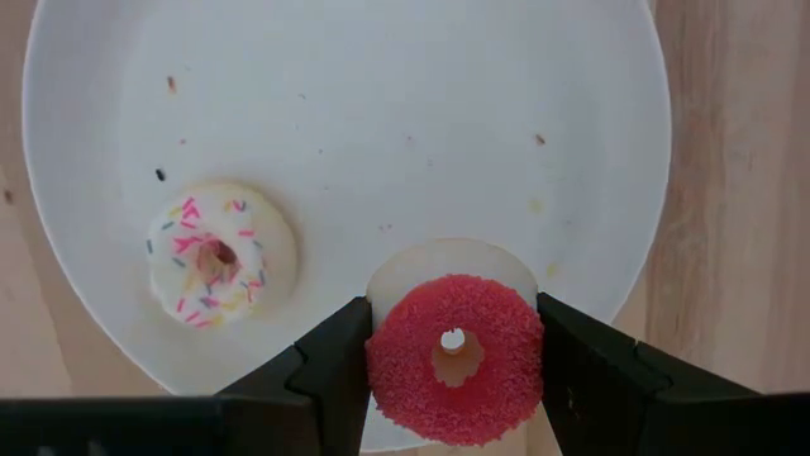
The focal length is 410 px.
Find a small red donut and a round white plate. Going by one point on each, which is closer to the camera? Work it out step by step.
Small red donut: at (452, 359), depth ~ 9.0 cm
Round white plate: at (379, 127), depth ~ 13.9 cm
Compare the depths: 9.0 < 13.9
Closer: small red donut
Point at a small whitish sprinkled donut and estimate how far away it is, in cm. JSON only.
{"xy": [223, 253], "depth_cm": 13.4}
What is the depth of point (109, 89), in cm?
13.1
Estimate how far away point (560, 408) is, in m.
0.09
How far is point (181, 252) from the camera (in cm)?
13.0
